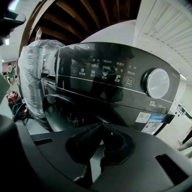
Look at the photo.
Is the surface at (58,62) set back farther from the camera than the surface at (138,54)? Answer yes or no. Yes.
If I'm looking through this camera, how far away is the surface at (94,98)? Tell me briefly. The surface at (94,98) sits about 5.3 in away.
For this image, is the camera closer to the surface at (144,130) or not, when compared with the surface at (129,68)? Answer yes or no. No.
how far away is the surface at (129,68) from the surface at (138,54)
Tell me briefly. Looks like 1.3 in.
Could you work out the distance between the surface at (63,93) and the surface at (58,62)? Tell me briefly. I get 3.9 in.
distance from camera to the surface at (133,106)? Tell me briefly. Looks like 4.3 in.
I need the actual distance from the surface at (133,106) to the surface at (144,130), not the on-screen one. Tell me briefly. Close to 4.1 in.
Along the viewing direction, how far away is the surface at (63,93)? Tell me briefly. Somewhere near 6.7 in.
